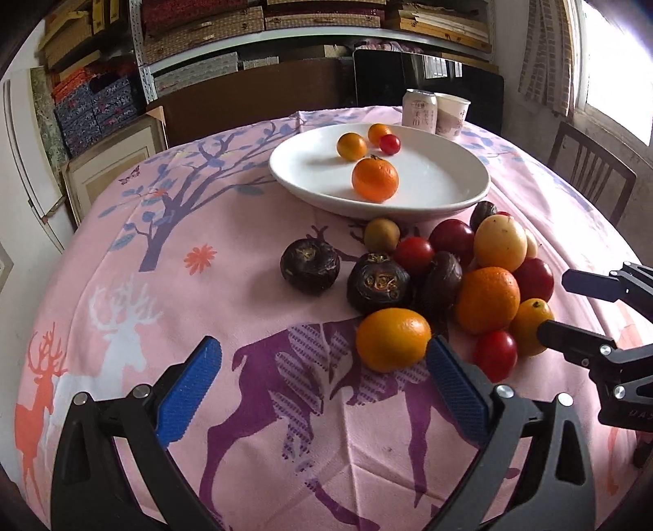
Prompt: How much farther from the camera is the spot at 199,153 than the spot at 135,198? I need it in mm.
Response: 87

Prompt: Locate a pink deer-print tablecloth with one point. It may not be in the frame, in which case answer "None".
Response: 121,253

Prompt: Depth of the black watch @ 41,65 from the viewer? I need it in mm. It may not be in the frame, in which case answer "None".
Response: None

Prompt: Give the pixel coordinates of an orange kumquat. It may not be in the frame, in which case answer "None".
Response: 392,343

